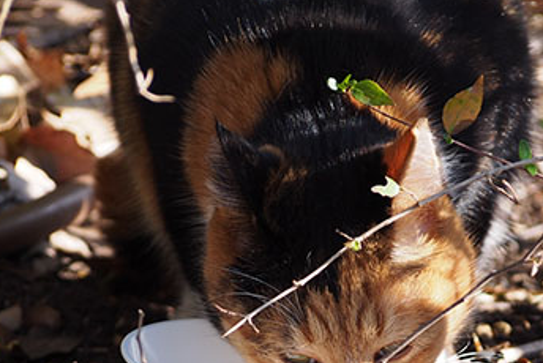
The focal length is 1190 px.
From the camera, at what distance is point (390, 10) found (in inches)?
125

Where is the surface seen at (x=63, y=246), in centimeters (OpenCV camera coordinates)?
(-75, 24, 432)

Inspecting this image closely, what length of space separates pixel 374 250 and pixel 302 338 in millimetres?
281

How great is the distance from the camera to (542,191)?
191 inches

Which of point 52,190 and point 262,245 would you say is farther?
point 52,190

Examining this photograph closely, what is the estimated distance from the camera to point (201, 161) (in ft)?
10.5

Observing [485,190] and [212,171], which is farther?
[485,190]

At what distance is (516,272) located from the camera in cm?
415

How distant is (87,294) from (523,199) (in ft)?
5.69

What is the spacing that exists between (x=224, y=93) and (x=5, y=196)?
1.47 meters

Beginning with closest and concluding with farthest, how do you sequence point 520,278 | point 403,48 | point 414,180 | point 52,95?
point 414,180 < point 403,48 < point 520,278 < point 52,95

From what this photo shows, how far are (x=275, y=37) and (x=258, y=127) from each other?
10.7 inches

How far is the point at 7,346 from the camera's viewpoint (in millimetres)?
3659

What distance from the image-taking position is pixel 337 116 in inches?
115

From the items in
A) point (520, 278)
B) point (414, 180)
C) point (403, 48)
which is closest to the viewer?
point (414, 180)

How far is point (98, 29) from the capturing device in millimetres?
5733

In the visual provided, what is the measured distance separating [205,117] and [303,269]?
25.8 inches

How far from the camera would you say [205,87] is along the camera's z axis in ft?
10.6

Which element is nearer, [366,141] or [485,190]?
[366,141]

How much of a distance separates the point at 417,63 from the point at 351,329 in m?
0.75

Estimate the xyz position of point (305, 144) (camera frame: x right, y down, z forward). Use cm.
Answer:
(8, -9, 282)

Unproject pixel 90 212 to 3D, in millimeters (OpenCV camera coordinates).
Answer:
(-665, 114, 4423)

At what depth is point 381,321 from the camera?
2829 mm
